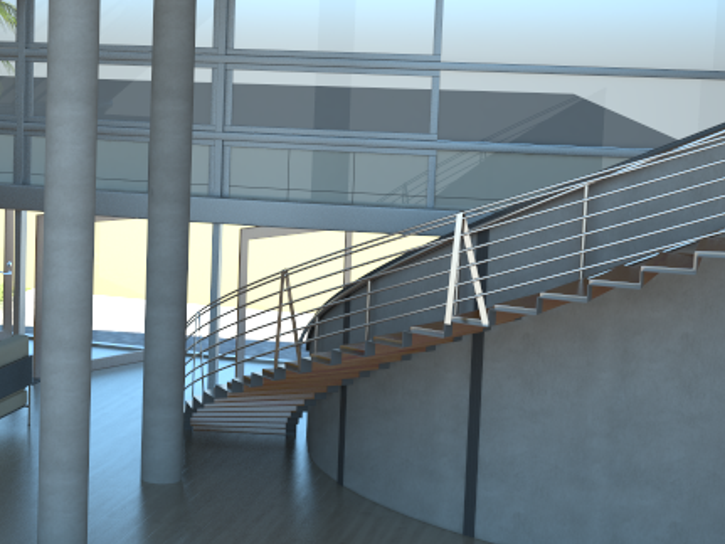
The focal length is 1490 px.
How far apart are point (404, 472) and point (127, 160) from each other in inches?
246

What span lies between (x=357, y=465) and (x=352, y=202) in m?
4.29

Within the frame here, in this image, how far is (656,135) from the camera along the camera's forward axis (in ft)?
54.3

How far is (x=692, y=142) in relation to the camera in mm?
11124

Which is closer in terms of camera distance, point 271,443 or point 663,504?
point 663,504

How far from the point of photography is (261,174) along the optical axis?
17065 millimetres

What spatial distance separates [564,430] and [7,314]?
10243 mm

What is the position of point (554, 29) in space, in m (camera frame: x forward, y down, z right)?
(16.45, -2.66, 2.10)

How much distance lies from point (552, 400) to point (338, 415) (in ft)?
8.40

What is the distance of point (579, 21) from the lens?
16.4m

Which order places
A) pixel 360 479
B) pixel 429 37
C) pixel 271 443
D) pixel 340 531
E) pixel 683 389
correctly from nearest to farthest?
pixel 683 389
pixel 340 531
pixel 360 479
pixel 271 443
pixel 429 37

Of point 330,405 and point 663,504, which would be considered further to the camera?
point 330,405

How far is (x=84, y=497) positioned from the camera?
1126 centimetres

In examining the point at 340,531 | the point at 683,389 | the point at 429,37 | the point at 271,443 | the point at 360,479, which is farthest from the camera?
the point at 429,37

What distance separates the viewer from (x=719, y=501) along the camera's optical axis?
11.5 m

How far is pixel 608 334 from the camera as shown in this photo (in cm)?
1161

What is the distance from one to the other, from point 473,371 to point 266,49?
6.03 meters

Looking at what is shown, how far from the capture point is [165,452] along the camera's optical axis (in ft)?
44.1

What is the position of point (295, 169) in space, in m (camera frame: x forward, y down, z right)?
(16.99, -1.17, -0.77)

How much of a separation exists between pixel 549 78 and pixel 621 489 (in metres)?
6.14

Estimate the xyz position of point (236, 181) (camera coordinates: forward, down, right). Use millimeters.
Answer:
(17125, -1048, -1455)

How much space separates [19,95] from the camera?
1760 cm

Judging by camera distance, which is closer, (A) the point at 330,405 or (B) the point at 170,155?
(B) the point at 170,155
